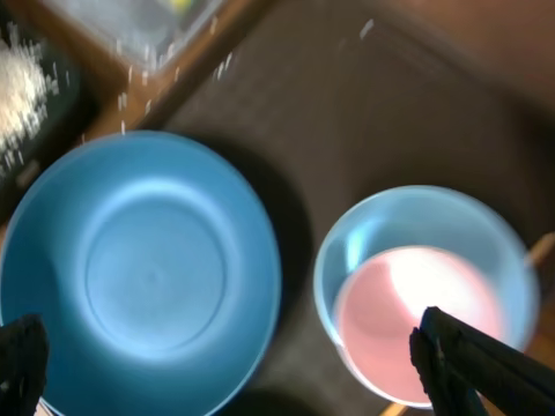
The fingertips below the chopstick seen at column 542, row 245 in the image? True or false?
true

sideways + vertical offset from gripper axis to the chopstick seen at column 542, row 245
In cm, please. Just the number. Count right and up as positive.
(+21.7, -5.9)

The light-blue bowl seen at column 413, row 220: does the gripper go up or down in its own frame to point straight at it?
down

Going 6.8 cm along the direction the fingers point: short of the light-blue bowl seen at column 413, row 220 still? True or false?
true

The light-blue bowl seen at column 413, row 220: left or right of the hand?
right

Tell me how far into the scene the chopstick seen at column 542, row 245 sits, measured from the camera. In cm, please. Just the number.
25.4

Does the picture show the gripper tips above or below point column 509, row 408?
above

